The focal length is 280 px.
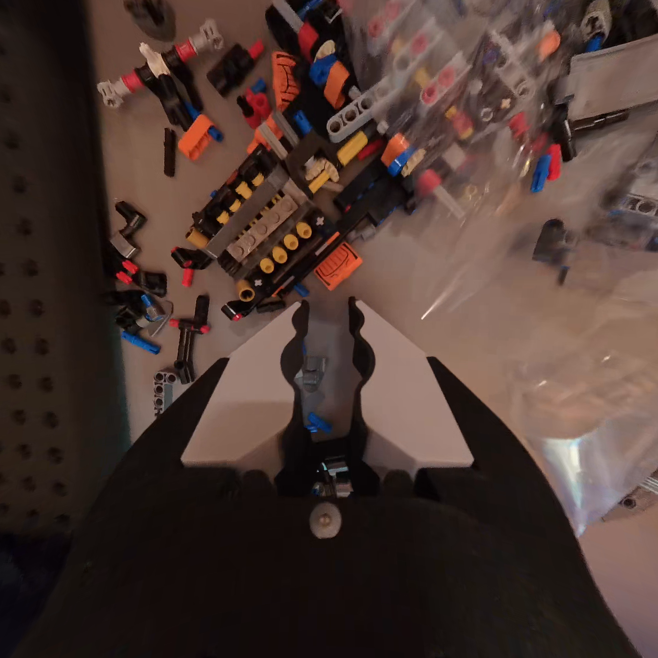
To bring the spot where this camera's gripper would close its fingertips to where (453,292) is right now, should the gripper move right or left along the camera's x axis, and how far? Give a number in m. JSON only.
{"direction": "right", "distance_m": 0.068}

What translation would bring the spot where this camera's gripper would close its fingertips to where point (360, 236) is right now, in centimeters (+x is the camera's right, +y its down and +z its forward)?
(1.7, -3.6, 0.1)

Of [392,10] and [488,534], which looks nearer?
[488,534]

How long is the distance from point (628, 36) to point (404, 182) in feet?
0.348

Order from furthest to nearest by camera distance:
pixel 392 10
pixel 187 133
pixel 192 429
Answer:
pixel 187 133 → pixel 392 10 → pixel 192 429

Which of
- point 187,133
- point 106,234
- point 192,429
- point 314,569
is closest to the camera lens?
point 314,569

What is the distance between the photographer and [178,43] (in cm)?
15.2

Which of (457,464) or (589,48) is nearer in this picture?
(457,464)

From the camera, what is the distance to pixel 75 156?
0.150 meters

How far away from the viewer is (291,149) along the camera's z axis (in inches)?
5.33

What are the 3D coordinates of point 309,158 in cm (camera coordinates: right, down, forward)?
(-0.9, -8.3, 13.4)

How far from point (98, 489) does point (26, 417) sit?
6.0cm

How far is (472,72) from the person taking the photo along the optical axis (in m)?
0.112

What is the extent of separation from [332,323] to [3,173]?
192mm

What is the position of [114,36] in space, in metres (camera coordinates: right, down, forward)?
(-0.120, -0.164, 0.154)

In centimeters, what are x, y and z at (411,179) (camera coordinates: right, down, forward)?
(4.0, -7.3, 13.5)

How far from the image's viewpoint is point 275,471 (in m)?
0.073

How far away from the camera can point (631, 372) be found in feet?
0.483

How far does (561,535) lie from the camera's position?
5.1cm

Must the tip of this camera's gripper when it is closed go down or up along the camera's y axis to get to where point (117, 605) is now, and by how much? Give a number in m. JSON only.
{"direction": "down", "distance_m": 0.055}

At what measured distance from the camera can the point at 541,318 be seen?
0.149 m

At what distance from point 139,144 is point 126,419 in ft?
0.558

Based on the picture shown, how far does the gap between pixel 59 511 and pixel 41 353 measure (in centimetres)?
9.7

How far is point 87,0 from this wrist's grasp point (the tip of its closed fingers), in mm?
215

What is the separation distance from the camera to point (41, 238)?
5.81 inches

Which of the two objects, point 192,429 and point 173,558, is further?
point 192,429

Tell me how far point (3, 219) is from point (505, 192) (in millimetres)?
268
